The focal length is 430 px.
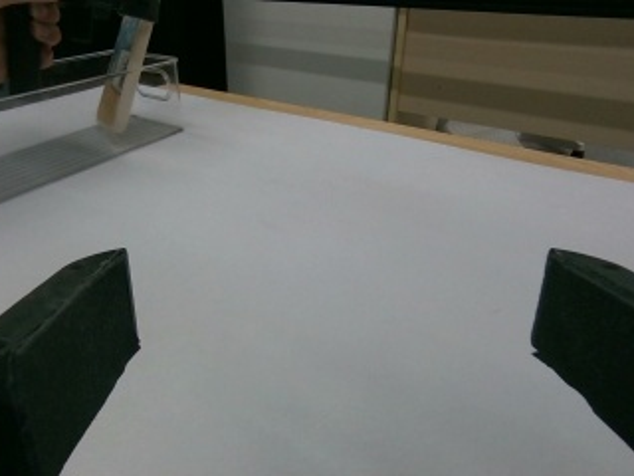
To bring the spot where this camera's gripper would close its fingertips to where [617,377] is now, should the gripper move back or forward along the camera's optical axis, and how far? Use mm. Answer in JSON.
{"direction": "back", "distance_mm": 35}

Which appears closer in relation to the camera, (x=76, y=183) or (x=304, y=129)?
(x=76, y=183)

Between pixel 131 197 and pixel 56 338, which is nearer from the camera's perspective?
pixel 56 338

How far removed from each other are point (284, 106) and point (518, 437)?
46.6cm

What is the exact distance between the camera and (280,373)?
19.5 centimetres

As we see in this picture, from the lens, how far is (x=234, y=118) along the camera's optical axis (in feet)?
1.666

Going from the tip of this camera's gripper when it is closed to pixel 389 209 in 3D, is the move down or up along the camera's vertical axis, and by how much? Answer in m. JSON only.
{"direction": "up", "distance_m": 0.030}

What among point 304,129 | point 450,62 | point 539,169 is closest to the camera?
point 539,169

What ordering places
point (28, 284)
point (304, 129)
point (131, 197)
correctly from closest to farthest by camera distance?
point (28, 284) < point (131, 197) < point (304, 129)

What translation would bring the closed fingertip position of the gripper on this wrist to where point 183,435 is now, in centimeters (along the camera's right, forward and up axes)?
(-5.6, 5.5, -7.0)

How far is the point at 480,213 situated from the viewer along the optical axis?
12.72 inches

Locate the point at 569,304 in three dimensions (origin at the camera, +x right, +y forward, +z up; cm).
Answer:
(4.9, 8.7, -1.3)

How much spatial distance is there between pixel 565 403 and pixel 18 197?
0.389 m

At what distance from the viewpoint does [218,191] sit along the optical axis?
34.5 centimetres

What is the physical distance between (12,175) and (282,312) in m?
0.265

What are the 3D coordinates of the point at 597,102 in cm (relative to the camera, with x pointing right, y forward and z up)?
(79.3, 125.8, 38.5)

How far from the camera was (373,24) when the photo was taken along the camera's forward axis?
142.0cm

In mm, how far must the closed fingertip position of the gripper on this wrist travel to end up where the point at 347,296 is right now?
132

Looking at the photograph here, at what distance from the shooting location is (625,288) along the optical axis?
78mm

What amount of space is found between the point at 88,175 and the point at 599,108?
4.527ft

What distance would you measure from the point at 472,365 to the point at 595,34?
132.9 cm

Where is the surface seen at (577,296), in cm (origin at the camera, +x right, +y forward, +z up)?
(5.0, 8.5, -1.1)

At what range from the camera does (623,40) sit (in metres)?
1.161

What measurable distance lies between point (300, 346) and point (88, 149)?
0.968 ft

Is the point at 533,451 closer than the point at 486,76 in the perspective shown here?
Yes

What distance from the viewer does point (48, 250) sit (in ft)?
0.888

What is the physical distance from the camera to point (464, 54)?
4.464ft
